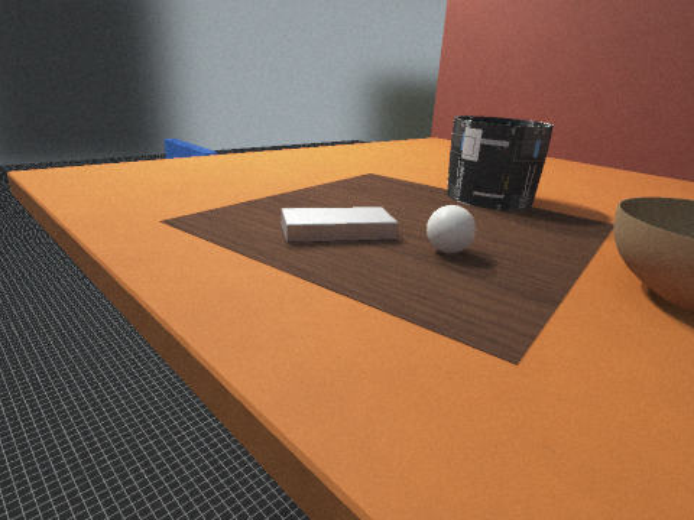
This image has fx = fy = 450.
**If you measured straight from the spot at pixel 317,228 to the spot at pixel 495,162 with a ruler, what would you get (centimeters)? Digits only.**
23

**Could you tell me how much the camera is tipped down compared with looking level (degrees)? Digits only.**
23

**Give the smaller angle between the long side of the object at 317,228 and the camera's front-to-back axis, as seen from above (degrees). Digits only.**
76

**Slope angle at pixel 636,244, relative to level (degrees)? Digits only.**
79

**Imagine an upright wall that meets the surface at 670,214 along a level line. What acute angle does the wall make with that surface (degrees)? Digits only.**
8

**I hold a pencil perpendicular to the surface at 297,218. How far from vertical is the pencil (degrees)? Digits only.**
2

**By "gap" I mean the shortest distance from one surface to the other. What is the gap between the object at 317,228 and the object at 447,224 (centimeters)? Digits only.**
3

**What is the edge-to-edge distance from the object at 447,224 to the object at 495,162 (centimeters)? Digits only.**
14

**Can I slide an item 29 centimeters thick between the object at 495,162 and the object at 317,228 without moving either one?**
No

